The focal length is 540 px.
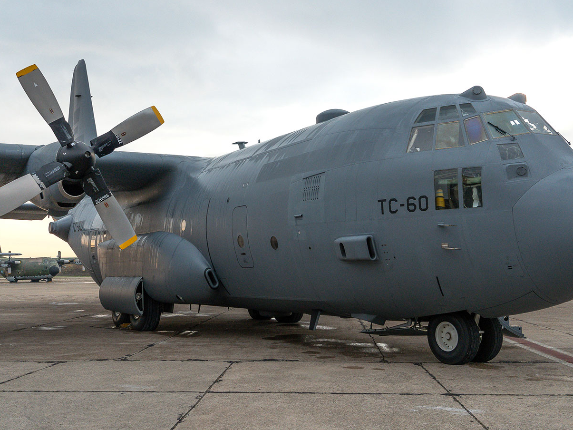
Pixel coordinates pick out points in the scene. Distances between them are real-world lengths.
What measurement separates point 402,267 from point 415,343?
12.0ft

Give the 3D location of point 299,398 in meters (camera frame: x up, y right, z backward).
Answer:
(-2.10, 0.14, -6.23)

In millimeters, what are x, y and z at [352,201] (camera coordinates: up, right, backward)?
(207, 1029, -8634)

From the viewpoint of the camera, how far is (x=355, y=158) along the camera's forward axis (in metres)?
8.87

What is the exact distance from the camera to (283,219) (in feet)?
32.1

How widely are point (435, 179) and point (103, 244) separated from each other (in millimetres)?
10205

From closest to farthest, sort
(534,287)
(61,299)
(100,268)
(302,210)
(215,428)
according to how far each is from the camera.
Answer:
1. (215,428)
2. (534,287)
3. (302,210)
4. (100,268)
5. (61,299)

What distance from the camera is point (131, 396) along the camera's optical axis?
6321 millimetres

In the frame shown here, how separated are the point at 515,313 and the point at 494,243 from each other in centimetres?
122

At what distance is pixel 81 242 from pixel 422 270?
1212cm

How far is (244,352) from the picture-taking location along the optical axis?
32.6ft

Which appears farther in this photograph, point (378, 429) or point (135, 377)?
point (135, 377)

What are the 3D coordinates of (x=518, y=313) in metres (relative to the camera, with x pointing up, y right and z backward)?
(-1.39, 3.26, -7.88)

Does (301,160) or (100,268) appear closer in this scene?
(301,160)

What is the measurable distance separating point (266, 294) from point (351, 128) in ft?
12.0

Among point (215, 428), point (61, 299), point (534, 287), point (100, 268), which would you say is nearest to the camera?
point (215, 428)

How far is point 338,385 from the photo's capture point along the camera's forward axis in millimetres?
7000

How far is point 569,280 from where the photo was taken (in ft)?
23.0

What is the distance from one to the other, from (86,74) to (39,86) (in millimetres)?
5713

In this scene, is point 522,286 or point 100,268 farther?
point 100,268

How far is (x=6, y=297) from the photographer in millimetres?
31149

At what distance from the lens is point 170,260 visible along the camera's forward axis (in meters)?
12.2

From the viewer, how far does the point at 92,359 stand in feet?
29.8
